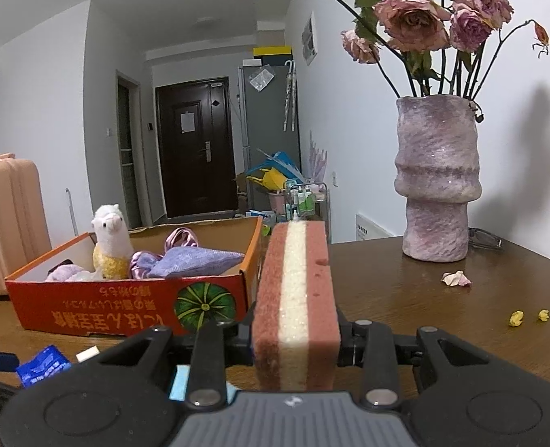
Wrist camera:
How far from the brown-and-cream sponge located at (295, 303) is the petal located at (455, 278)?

0.306 m

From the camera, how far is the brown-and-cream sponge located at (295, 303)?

0.106 m

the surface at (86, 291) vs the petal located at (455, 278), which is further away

The petal located at (455, 278)

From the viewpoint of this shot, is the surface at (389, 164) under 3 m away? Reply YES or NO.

YES

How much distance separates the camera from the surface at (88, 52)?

2.113 m

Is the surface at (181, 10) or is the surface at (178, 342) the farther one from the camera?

The surface at (181, 10)

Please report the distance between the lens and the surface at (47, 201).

2.303 m

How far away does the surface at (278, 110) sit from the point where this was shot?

2.813 m

